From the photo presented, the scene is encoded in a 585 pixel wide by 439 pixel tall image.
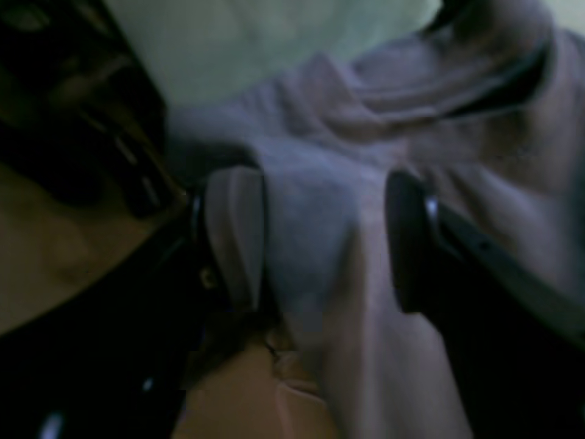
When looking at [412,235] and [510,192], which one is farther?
[510,192]

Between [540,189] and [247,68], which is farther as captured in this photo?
[247,68]

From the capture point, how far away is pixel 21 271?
1.040 metres

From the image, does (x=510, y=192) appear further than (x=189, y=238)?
Yes

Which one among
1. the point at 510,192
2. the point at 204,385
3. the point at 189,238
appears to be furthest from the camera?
the point at 204,385

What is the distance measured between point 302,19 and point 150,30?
9.8cm

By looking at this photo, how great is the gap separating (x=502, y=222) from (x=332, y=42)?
151 mm

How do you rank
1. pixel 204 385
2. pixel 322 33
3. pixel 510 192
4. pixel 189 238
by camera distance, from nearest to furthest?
1. pixel 189 238
2. pixel 510 192
3. pixel 322 33
4. pixel 204 385

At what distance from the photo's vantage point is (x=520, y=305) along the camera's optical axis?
5.5cm

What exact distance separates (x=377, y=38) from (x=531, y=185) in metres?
0.131

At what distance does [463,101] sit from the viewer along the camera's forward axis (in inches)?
6.88

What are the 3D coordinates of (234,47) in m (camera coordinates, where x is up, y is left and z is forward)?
(0.109, 0.036, 0.216)

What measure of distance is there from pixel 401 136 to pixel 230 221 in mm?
128

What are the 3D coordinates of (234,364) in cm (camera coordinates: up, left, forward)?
(-39.3, 15.4, 91.9)

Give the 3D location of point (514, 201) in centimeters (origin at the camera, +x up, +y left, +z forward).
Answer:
(1.0, -12.0, 16.9)

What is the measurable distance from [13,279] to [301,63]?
118.9 cm

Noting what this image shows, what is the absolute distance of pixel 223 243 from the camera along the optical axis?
0.291ft

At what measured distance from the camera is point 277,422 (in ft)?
2.941

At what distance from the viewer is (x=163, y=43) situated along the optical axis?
22.2 cm

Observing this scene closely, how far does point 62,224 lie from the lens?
1046 millimetres

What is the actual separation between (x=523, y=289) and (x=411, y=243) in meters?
0.034

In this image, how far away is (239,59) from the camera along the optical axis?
0.215 meters

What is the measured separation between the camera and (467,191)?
174 mm
